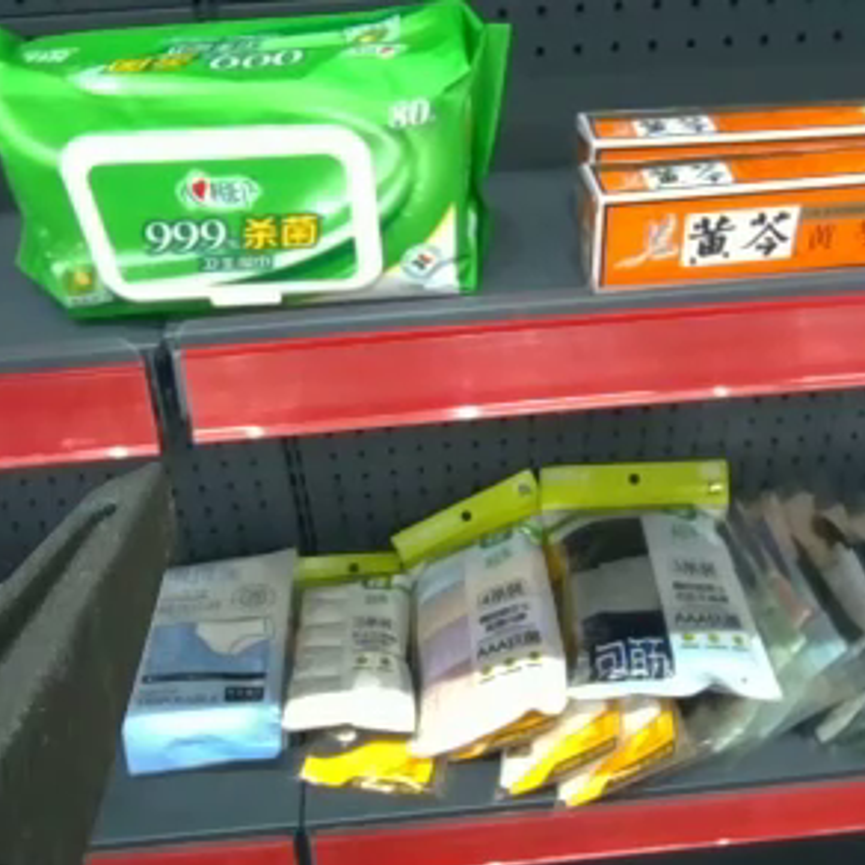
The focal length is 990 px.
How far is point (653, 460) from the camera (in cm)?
85.0
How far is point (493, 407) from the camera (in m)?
0.428
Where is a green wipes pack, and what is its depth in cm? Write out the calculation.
Location: (229, 158)
Edges: (6, 175), (491, 146)
Size in the image = √((491 − 6)² + (175 − 146)²) = 486 px
Actual size ≈ 18.4 cm
Distance = focal length × actual size ÷ size in the image = 990 × 18.4 ÷ 486 = 37.5 cm
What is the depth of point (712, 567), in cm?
75.3
